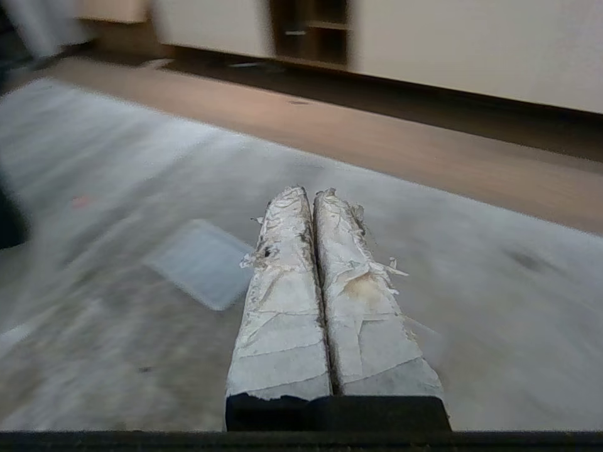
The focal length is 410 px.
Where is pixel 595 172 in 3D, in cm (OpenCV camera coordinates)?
(79.1, -14.3, 113.4)

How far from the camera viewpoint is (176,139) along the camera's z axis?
4.614 ft

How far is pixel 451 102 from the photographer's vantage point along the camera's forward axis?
1459 mm

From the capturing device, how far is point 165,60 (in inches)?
75.54

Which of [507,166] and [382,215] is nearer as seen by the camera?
[382,215]

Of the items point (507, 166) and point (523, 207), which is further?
point (507, 166)

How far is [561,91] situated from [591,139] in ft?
0.66

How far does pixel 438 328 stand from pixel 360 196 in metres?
0.41

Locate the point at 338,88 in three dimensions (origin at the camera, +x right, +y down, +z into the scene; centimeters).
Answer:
(14.0, -54.1, 160.0)

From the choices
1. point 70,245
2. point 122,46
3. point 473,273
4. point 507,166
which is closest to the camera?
point 473,273

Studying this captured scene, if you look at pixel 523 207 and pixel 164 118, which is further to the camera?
pixel 164 118

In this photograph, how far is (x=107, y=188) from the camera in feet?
4.02

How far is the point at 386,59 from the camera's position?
1341 mm

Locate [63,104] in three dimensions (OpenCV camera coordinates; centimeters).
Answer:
(-102.9, -52.6, 167.2)

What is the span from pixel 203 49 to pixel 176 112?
499mm

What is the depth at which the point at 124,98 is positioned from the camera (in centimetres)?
167.3

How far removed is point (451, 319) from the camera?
83.2cm

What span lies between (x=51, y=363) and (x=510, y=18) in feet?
4.56

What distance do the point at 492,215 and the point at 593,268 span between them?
9.19 inches

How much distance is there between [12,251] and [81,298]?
319 mm

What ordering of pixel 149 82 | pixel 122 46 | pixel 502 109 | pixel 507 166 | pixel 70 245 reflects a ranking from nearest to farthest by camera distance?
pixel 70 245 < pixel 507 166 < pixel 502 109 < pixel 149 82 < pixel 122 46

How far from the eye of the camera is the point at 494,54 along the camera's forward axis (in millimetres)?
1172

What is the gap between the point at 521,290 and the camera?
876 mm
